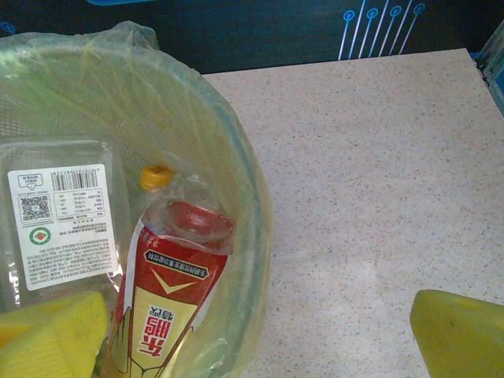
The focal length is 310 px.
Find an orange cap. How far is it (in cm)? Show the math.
Position in the image: (156, 175)
Edges: (140, 177), (170, 177)
Apparent size = 170 - 140 = 30 px
True size ≈ 2.8 cm
Depth = focal length × true size / apparent size = 310 × 2.8 / 30 = 28.9 cm
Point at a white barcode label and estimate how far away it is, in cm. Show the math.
Position in the image: (61, 206)
Edges: (55, 167), (73, 279)
Apparent size = √((73 - 55)² + (279 - 167)²) = 113 px
True size ≈ 8.3 cm
Depth = focal length × true size / apparent size = 310 × 8.3 / 113 = 22.8 cm
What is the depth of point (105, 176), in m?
0.236
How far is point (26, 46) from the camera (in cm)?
19.6
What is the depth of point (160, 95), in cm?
20.0
